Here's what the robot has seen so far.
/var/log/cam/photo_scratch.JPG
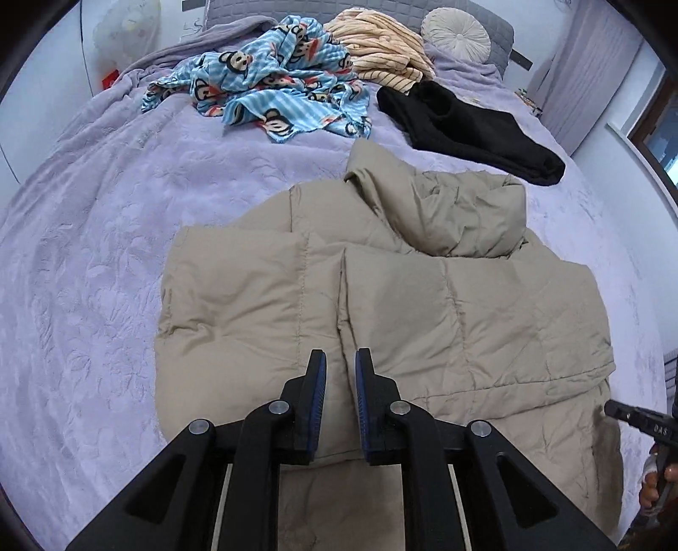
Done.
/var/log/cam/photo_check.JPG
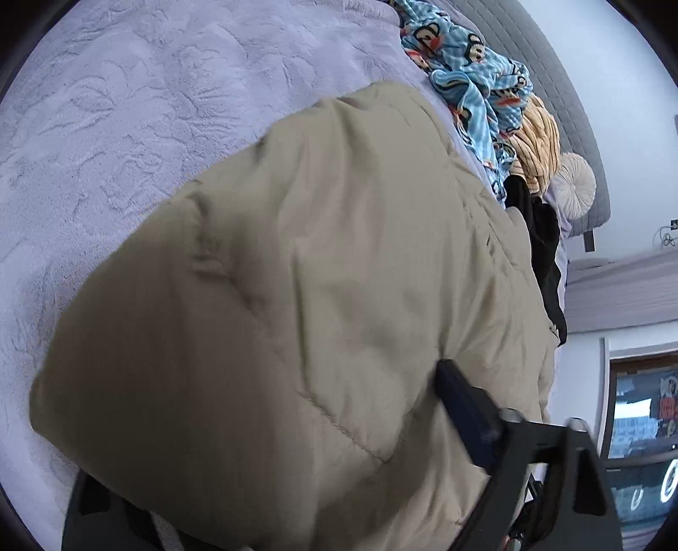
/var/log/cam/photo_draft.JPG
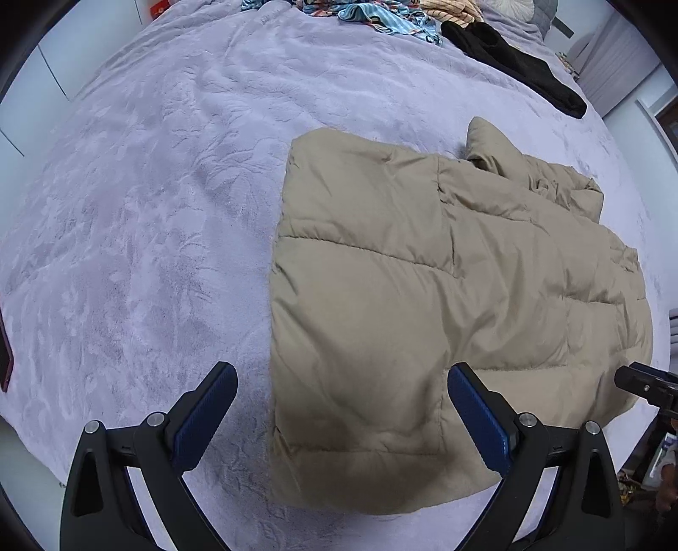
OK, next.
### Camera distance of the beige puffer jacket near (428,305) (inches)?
About 5.7 in

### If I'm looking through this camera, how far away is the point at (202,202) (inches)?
About 8.2 in

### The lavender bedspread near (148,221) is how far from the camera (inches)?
About 7.8 in

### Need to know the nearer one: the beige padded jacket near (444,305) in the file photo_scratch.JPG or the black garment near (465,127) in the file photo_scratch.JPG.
The beige padded jacket

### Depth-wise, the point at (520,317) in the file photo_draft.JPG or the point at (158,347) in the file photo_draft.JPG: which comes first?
The point at (520,317) in the file photo_draft.JPG

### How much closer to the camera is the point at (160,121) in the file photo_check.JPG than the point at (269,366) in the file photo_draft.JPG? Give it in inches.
3.9 in

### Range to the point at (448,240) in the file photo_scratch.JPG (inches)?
About 9.3 in

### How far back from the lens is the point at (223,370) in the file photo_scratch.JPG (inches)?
About 5.7 in

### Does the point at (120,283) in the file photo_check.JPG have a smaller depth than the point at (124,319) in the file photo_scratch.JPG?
Yes

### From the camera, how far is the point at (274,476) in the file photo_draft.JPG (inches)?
About 4.8 in

